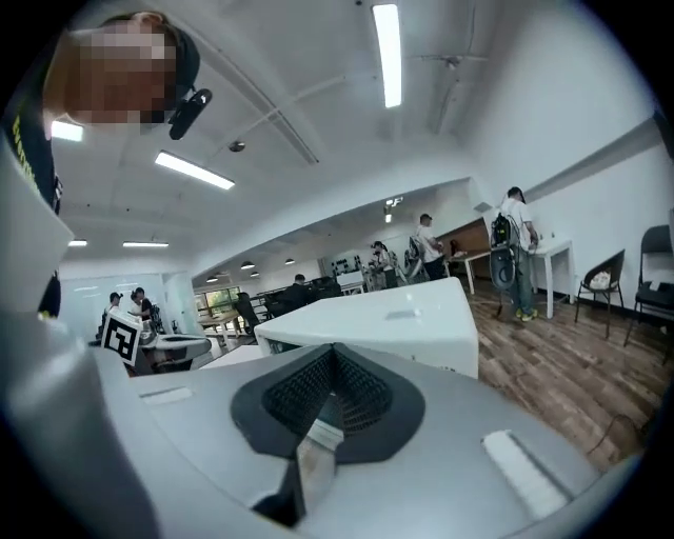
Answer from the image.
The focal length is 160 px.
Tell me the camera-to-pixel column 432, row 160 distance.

229 centimeters

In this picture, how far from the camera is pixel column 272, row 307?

224 centimeters

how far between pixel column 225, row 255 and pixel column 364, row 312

454 centimeters

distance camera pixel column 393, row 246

460 centimeters

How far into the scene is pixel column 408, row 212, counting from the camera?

440 centimeters

